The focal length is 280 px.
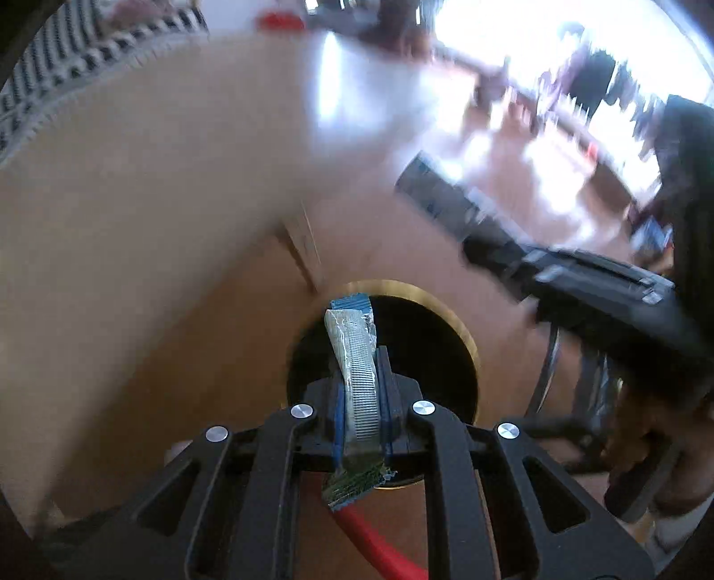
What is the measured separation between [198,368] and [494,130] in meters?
1.924

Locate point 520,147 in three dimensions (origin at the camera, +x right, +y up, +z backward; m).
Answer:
(1.066, 0.933, -1.397)

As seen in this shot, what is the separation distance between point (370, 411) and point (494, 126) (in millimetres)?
1974

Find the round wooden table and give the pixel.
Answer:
[156, 223]

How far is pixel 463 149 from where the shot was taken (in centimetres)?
114.1

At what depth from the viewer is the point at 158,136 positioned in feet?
0.503

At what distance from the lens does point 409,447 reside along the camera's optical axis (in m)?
0.065

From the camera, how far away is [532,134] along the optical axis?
5.409 feet

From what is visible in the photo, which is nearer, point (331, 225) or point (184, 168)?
point (184, 168)

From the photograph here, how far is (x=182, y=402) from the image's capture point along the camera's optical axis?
0.461 m

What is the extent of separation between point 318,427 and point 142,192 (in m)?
0.174

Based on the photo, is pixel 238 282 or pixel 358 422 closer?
pixel 358 422

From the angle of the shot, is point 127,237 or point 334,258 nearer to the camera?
point 127,237

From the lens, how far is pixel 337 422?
2.87 inches

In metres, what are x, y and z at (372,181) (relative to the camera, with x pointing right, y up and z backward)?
(0.048, 0.361, -0.864)

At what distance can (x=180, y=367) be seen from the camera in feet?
1.606

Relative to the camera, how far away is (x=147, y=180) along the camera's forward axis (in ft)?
0.437

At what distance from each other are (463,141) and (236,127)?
134.6 cm
